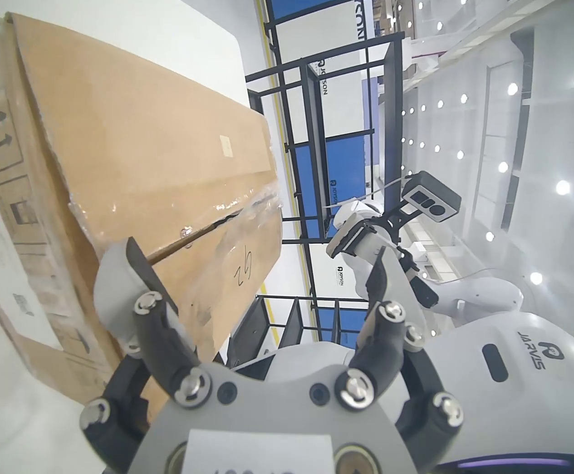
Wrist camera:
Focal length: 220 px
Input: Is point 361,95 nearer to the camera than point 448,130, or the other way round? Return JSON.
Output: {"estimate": "point 361,95"}
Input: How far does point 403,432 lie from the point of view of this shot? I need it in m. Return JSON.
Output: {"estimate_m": 0.06}
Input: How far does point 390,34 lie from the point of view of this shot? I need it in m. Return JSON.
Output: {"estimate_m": 0.72}
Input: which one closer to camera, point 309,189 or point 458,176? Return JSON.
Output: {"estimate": "point 309,189"}
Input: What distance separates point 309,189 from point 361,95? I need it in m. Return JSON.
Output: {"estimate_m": 1.30}
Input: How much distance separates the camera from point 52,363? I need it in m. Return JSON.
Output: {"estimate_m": 0.14}
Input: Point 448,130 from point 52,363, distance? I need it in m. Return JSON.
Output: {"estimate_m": 6.17}
